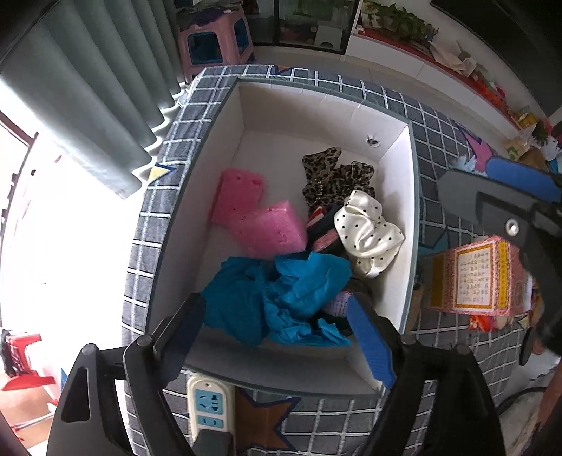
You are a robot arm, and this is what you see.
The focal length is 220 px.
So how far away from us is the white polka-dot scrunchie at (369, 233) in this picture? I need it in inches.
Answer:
7.0 in
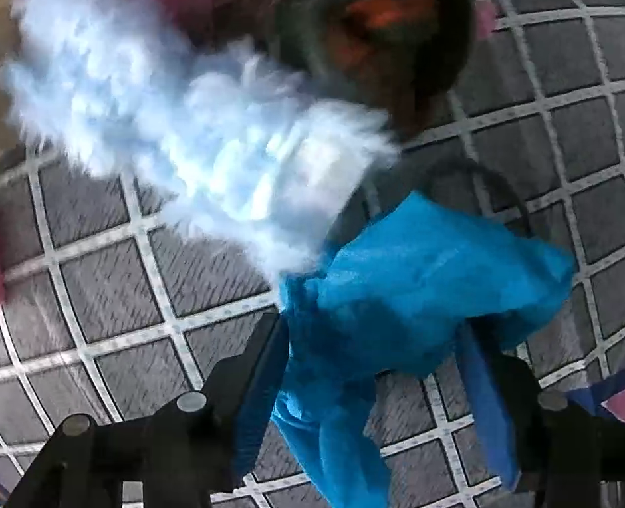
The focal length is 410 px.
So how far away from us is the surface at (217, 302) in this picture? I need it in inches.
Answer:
5.6 in
